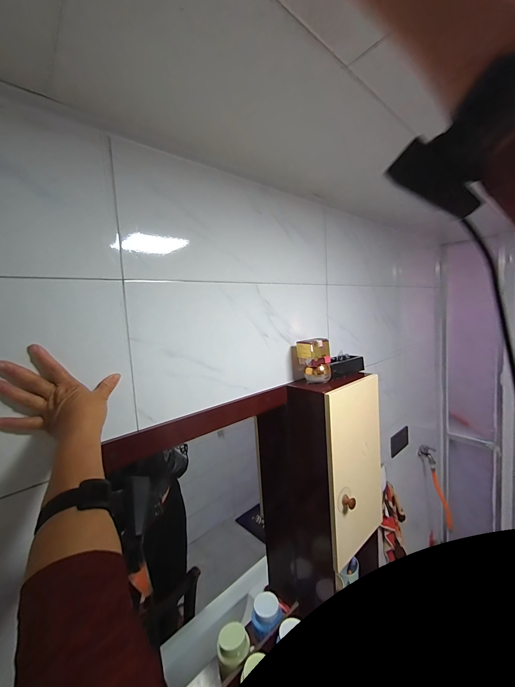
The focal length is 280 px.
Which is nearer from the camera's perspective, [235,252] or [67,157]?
[67,157]

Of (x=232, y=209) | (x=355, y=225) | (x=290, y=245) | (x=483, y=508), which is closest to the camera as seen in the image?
(x=232, y=209)

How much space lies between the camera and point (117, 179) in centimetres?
44.9

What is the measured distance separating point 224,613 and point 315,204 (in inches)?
65.84

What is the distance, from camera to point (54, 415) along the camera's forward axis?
0.394 m

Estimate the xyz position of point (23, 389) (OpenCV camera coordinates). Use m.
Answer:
(-0.325, 0.062, 0.382)

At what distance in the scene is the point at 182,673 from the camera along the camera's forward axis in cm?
110.5

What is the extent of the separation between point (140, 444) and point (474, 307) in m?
1.776

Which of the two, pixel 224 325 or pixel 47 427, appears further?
pixel 224 325

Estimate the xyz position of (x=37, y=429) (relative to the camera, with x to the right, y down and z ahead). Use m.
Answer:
(-0.317, 0.122, 0.400)

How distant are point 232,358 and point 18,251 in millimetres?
417

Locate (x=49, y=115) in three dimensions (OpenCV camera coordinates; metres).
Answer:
(-0.300, -0.330, 0.386)

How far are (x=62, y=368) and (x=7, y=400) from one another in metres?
0.073

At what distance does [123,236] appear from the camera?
0.465 m

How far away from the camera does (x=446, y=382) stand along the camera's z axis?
169.1cm

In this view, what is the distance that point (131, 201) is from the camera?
469 mm

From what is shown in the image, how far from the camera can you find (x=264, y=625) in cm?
82.5

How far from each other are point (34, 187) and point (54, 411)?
32.7 centimetres

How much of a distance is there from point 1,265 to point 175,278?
25.2 cm

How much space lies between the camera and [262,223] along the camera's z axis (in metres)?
0.679

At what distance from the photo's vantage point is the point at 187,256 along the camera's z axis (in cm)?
55.1

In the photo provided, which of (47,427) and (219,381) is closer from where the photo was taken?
(47,427)

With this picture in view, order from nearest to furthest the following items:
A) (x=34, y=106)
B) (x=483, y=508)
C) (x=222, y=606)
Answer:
(x=34, y=106)
(x=222, y=606)
(x=483, y=508)
